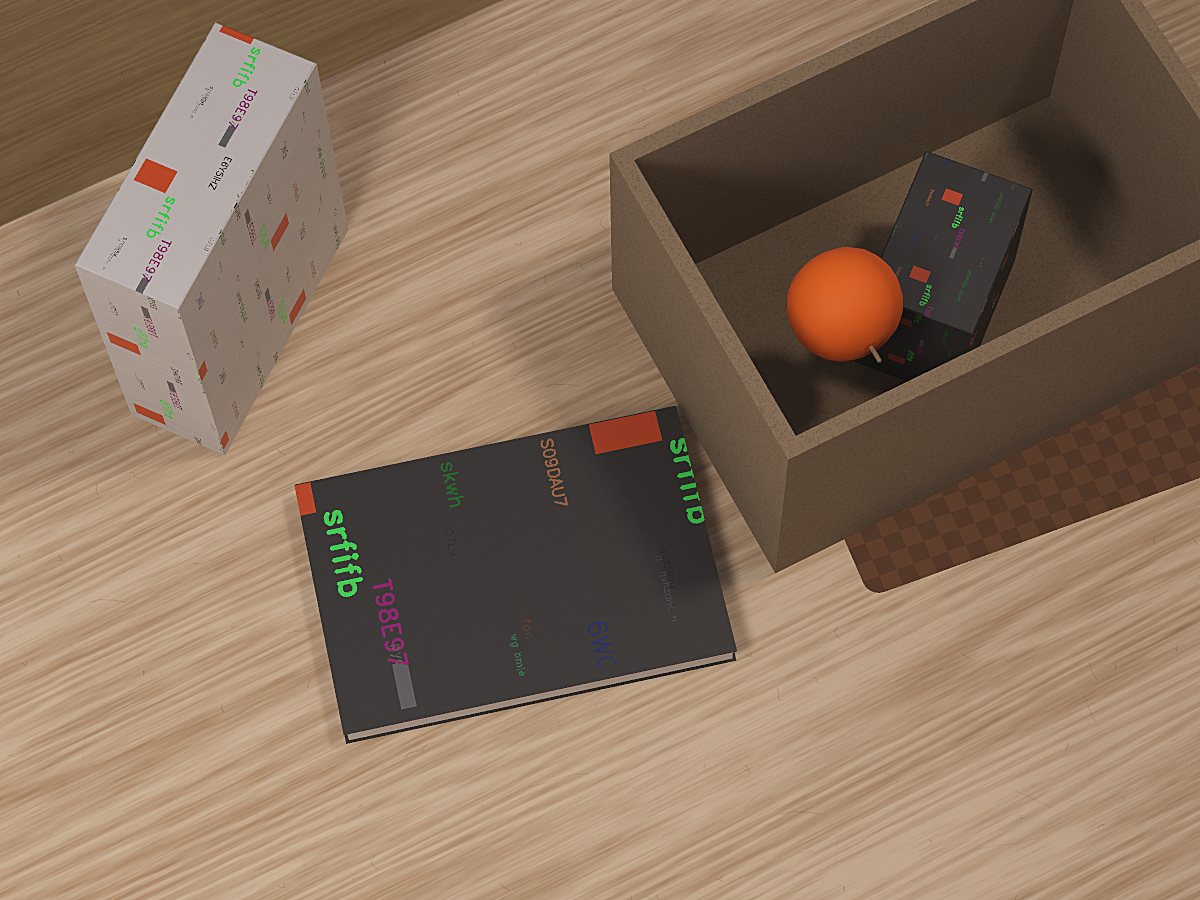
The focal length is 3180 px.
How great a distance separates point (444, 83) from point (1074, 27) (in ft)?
1.24

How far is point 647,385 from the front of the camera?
1836mm

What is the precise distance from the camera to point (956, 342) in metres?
1.76

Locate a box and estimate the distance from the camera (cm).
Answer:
(217, 238), 165.2 cm

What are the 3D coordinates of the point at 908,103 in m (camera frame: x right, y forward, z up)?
(0.176, 1.810, 0.197)

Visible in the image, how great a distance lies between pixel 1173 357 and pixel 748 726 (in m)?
0.32

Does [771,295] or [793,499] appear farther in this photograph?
[771,295]

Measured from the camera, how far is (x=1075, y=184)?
6.162ft

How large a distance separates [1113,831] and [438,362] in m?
0.47

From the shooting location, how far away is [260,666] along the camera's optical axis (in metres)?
1.77

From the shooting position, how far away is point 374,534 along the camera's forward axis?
70.25 inches

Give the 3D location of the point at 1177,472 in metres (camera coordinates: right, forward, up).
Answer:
(0.329, 1.811, -0.013)

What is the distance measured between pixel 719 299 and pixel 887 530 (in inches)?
6.73

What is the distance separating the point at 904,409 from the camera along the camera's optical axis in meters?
1.65

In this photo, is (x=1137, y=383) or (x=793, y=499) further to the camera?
(x=1137, y=383)

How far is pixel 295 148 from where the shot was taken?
67.55 inches

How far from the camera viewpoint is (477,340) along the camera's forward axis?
184.8 cm
